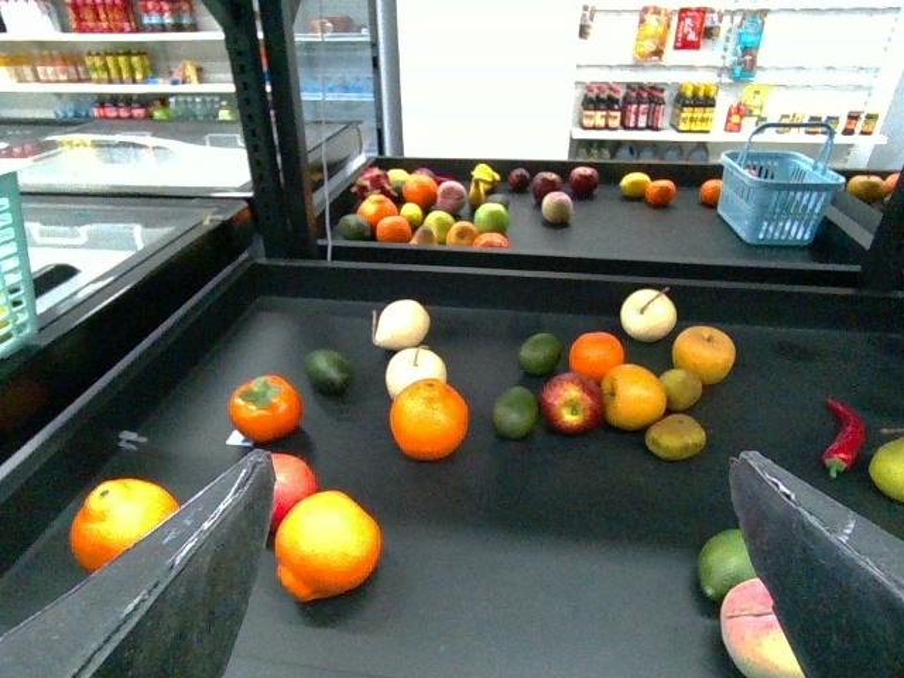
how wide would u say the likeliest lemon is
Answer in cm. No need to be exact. 8cm wide.
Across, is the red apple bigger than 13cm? No
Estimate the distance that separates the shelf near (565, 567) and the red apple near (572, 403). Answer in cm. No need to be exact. Somewhere around 22cm.
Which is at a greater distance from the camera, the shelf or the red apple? The red apple, by depth.
